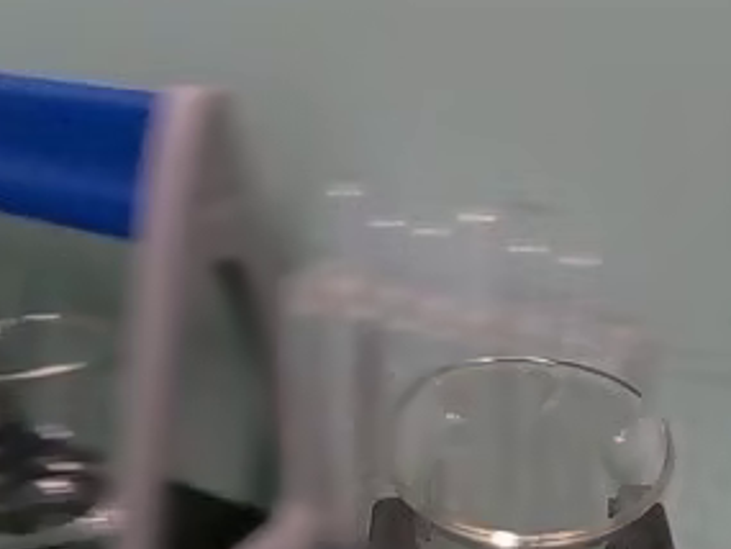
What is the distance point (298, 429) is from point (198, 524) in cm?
15.2

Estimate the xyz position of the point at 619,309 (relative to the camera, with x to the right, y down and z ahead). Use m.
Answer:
(0.117, 0.016, 0.458)

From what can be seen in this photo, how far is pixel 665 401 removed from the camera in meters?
0.458

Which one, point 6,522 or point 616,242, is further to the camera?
point 6,522

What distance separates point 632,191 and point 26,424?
378 millimetres

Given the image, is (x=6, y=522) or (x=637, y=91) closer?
(x=637, y=91)

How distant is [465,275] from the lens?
436 mm

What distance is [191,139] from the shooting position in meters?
0.447

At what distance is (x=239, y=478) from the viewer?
63.7 cm

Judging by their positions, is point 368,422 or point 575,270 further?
point 368,422

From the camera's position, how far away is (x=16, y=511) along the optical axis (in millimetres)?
584

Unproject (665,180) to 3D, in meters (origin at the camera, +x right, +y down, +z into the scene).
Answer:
(0.130, -0.041, 0.427)

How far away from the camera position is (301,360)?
0.486 meters

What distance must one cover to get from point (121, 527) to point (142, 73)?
0.844ft

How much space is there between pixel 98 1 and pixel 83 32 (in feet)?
0.078

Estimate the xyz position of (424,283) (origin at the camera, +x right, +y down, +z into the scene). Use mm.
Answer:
(27, 4, 452)

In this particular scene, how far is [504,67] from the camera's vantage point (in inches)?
17.97

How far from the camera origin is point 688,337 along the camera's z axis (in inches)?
17.39

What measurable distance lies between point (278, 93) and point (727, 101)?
23.9cm

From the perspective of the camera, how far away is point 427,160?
49.6 cm

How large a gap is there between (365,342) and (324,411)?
40 mm
